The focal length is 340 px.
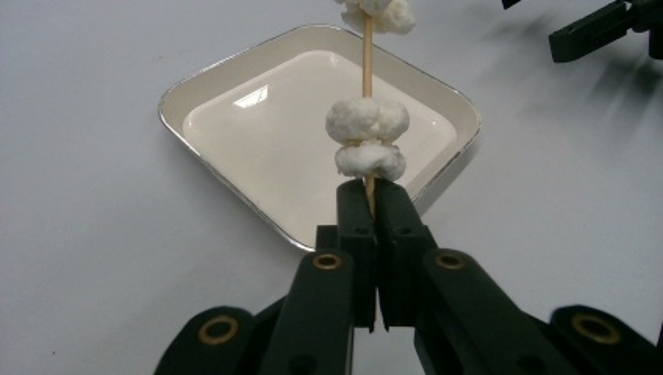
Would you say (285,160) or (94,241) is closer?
(94,241)

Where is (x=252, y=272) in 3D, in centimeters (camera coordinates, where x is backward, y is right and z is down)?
(-15.5, -3.6, 3.9)

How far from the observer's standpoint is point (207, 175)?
185 mm

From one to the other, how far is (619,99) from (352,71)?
21.0 centimetres

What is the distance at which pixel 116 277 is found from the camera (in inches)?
5.83

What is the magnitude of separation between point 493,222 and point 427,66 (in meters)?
0.144

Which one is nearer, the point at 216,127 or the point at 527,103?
the point at 216,127

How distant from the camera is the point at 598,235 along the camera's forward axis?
18.3cm

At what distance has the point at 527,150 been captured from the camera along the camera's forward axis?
219 mm

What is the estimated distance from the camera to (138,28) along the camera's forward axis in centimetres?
26.3

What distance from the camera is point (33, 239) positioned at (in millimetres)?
155

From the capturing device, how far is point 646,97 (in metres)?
0.266

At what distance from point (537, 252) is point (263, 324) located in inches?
6.41

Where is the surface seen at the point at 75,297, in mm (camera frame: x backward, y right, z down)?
(-141, -108, 46)

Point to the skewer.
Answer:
(368, 53)

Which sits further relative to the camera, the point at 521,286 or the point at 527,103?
the point at 527,103

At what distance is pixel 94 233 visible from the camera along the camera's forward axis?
0.159m

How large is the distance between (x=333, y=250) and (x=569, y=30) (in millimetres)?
238
